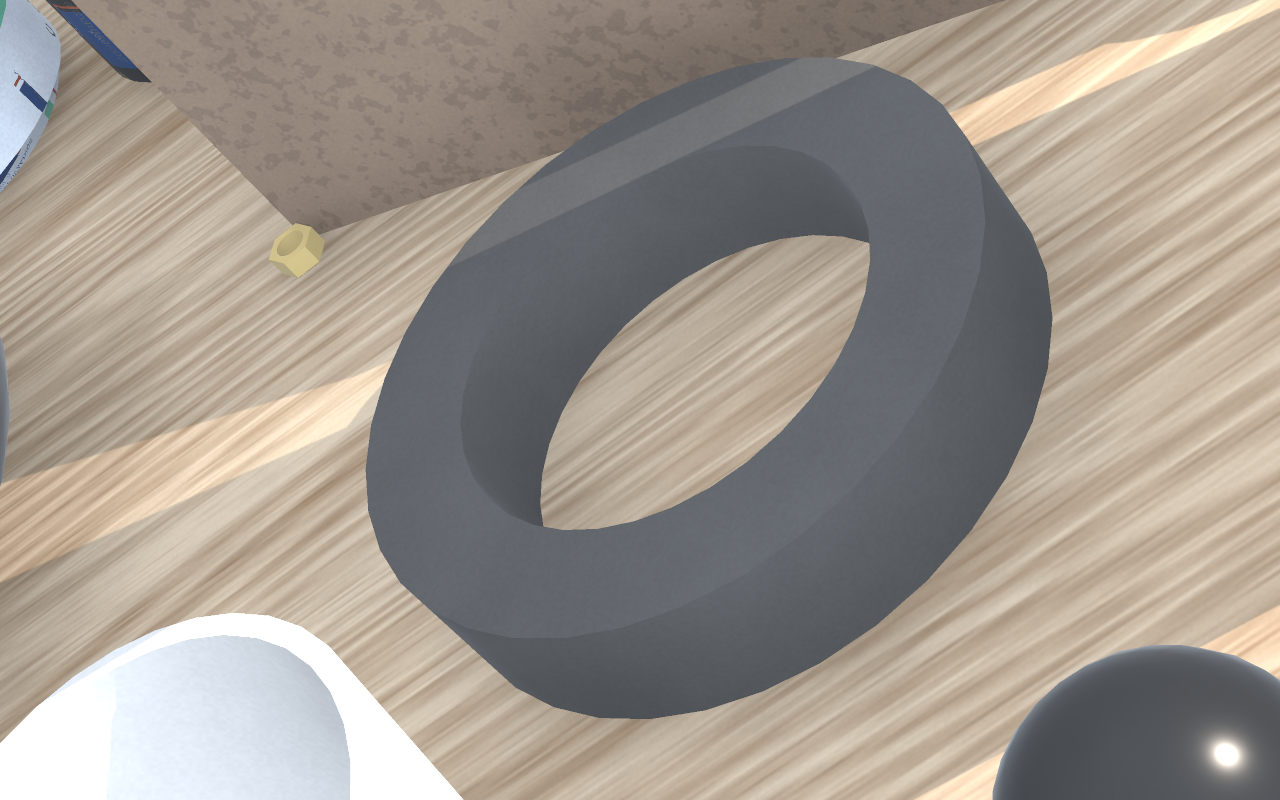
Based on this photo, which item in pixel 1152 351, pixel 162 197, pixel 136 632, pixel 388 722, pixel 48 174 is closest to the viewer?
pixel 388 722

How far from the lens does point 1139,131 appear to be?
1.292ft

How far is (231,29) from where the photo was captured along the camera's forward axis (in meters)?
0.464

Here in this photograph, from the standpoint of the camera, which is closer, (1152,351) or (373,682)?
(1152,351)

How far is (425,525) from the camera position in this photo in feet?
1.288

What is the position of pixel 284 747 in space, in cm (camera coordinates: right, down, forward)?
(-4.4, 4.3, 30.1)

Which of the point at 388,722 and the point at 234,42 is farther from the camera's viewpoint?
the point at 234,42

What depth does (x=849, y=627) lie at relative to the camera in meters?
0.360

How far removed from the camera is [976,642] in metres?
0.349

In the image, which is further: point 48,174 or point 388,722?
point 48,174

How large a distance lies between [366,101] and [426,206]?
28mm

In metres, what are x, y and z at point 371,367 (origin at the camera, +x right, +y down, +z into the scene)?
(-0.051, -0.006, 0.469)

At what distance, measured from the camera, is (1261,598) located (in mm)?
328

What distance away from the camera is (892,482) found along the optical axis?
1.148 ft

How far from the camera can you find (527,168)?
1.578 feet

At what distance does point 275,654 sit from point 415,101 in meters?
0.209

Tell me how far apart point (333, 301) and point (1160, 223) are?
7.08 inches

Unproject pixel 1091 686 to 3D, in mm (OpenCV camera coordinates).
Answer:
(52, 33, 282)

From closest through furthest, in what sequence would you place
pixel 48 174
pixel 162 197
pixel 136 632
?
1. pixel 136 632
2. pixel 162 197
3. pixel 48 174

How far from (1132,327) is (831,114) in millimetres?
63

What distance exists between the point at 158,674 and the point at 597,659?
86 millimetres

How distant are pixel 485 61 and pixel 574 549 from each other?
127mm

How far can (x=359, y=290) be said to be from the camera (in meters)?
0.487
